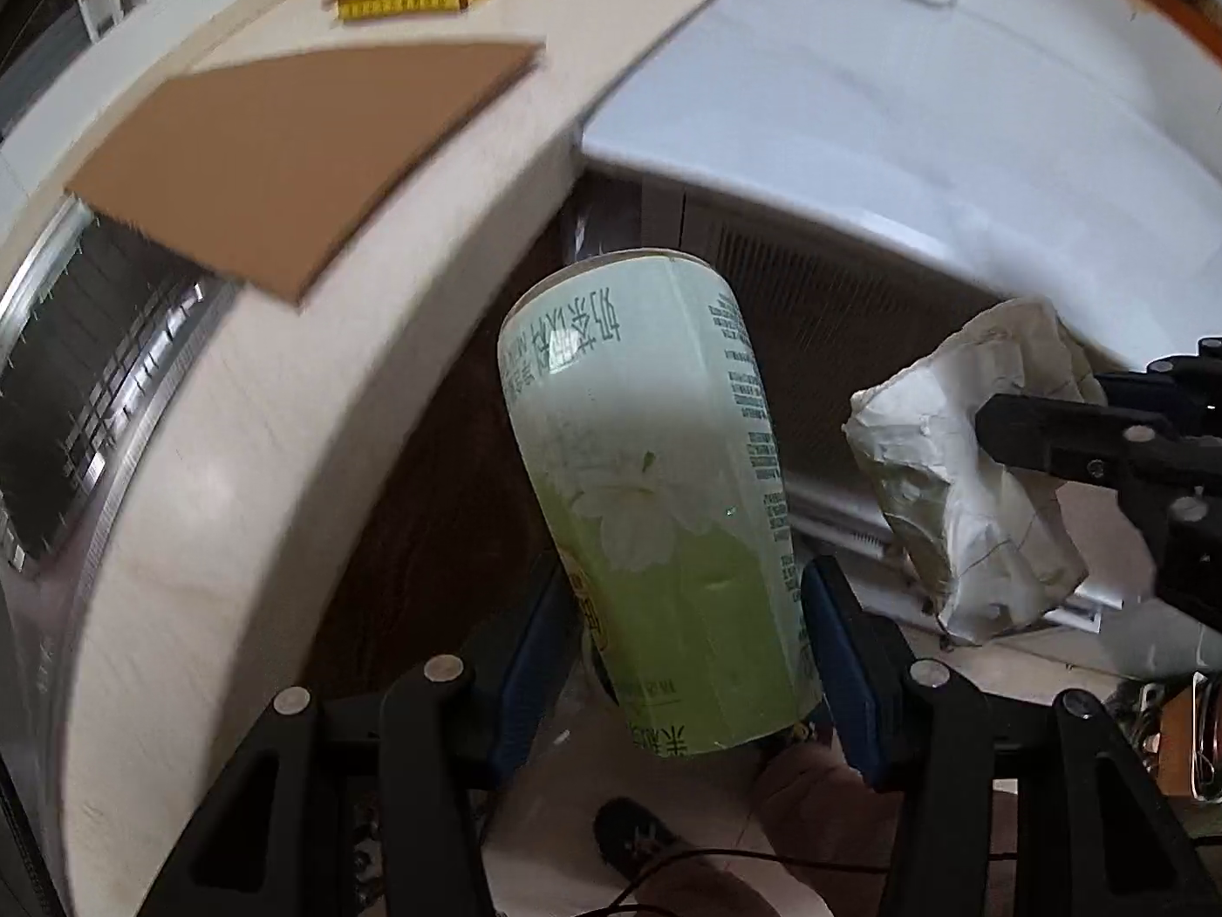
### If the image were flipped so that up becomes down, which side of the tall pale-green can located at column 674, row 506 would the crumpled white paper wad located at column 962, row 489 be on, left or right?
right

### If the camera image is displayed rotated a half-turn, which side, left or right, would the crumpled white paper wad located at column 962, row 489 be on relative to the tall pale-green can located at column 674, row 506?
left

